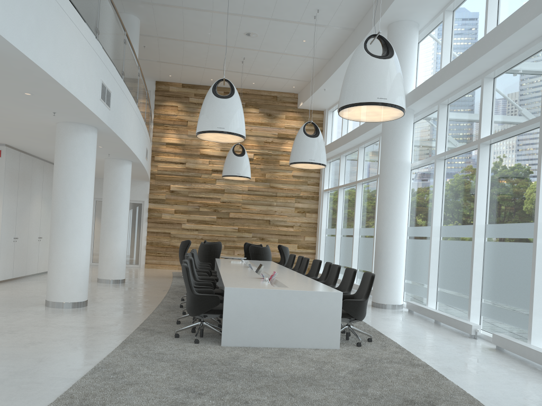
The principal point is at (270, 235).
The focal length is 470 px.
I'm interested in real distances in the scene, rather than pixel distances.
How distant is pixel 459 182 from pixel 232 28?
7.16 metres

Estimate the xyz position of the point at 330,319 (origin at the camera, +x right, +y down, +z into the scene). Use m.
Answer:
(0.75, 1.07, 5.95)

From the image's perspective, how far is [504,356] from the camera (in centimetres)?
619

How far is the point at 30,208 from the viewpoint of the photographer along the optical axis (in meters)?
11.8

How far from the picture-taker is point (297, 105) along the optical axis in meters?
17.2

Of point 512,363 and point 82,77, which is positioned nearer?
point 512,363

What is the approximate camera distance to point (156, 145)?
55.0 ft

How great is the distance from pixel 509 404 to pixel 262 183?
44.5 ft

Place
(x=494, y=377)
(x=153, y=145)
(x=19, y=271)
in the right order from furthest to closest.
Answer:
(x=153, y=145) → (x=19, y=271) → (x=494, y=377)

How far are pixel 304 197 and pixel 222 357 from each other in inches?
491

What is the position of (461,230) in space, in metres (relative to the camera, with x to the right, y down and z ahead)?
(3.44, -0.09, 8.47)

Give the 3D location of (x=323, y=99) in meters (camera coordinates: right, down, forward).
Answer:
(1.77, -4.63, 15.90)

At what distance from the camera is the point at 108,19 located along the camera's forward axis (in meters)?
7.76

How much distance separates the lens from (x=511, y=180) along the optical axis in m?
7.06

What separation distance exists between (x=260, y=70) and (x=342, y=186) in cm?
455

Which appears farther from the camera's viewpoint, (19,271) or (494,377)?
(19,271)

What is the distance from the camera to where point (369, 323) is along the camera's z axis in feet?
26.5

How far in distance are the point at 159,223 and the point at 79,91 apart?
34.9ft

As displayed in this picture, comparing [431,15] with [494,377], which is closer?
[494,377]

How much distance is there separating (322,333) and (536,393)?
2.39 m

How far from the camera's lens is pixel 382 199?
10.1 m

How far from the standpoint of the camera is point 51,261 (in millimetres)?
7839

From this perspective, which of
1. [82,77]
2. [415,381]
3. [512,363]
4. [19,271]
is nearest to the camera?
[415,381]
